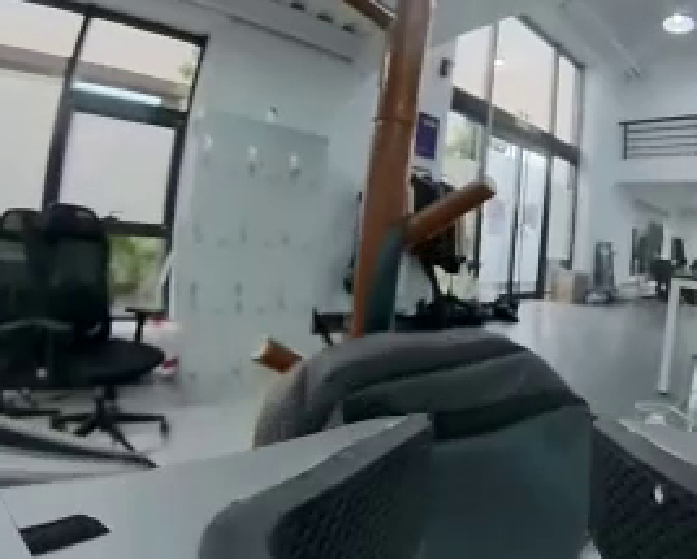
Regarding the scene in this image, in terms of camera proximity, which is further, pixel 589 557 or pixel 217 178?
pixel 217 178

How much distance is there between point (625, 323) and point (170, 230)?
4.567 m

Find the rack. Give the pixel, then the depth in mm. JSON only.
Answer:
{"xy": [409, 89], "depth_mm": 261}

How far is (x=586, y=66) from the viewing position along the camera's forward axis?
5.327 metres

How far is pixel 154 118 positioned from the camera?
9.528 ft

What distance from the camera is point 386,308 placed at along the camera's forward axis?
279 mm

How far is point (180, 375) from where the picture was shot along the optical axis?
8.537ft

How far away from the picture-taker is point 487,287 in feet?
16.276

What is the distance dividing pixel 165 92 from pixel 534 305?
15.577 feet

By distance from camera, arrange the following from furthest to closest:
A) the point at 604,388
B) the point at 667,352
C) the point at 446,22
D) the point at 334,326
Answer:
the point at 334,326 > the point at 446,22 > the point at 604,388 > the point at 667,352

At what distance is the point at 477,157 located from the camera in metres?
4.551

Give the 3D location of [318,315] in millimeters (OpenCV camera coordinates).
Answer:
(-242, 291, 3301)

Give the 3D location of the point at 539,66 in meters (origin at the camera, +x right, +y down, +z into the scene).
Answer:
(2.704, -3.286, 4.921)

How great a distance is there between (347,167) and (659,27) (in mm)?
5361

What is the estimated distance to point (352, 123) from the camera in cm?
333.7

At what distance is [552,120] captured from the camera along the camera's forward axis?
16.935 feet

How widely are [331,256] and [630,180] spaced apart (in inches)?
220.02

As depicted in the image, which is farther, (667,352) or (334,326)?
(334,326)
